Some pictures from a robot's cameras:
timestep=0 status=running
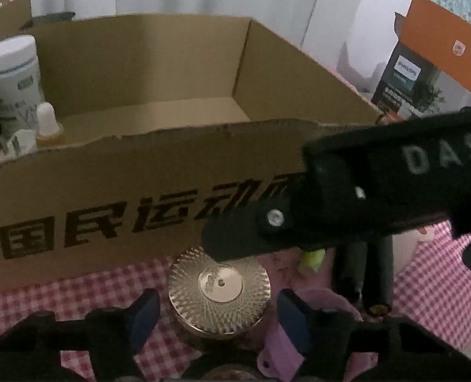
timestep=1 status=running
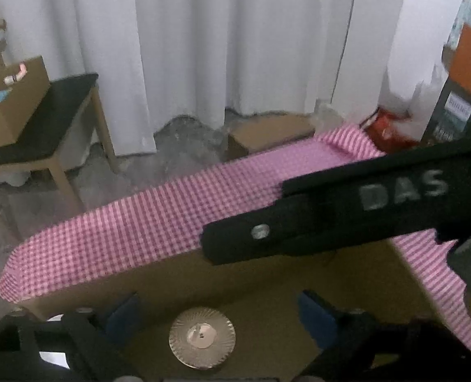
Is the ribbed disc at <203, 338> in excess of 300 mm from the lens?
no
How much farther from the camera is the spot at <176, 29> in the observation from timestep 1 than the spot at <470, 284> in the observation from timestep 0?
772 mm
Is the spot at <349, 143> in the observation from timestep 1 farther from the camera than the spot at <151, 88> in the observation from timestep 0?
yes
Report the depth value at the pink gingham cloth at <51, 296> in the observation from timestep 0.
170 mm
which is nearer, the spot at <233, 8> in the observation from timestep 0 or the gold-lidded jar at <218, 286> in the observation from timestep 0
the gold-lidded jar at <218, 286> in the observation from timestep 0
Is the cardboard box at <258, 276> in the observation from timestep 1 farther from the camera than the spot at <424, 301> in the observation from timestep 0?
yes
